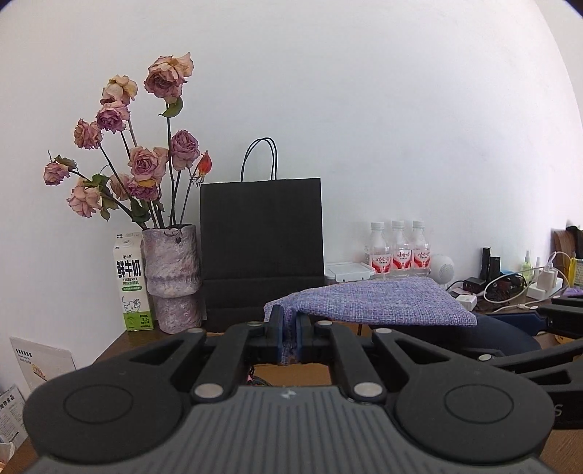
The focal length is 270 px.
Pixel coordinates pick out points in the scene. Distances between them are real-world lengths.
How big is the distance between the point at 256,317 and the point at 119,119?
0.480 m

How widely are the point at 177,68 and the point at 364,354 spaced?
17.18 inches

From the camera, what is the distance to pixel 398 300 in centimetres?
14.7

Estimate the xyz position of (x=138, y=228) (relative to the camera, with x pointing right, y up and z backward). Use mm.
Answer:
(-395, 42, -635)

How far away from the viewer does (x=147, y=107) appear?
0.592 meters

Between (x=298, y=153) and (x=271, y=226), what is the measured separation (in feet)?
0.713

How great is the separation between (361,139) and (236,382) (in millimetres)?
696

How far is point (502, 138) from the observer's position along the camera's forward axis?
0.694 m

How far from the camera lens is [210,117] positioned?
616 millimetres

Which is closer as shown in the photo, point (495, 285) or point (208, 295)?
point (208, 295)

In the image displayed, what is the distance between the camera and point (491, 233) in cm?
72.5

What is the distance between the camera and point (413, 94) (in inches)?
25.69

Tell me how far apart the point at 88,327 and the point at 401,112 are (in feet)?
3.716

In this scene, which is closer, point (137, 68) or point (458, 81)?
point (137, 68)

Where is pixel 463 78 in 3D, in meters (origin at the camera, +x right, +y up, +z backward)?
(0.595, 0.566, -0.659)

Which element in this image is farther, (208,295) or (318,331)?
(208,295)

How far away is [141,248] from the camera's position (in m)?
0.559

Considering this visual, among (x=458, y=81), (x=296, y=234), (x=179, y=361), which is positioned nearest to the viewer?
(x=179, y=361)

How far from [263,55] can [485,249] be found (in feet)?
2.906

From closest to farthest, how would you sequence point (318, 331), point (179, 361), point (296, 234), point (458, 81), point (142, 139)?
point (179, 361), point (318, 331), point (296, 234), point (142, 139), point (458, 81)

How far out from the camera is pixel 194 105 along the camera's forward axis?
0.607 m

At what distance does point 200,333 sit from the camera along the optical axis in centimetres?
9.1

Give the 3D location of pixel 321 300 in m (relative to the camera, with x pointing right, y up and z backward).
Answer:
(0.017, -0.030, -0.143)
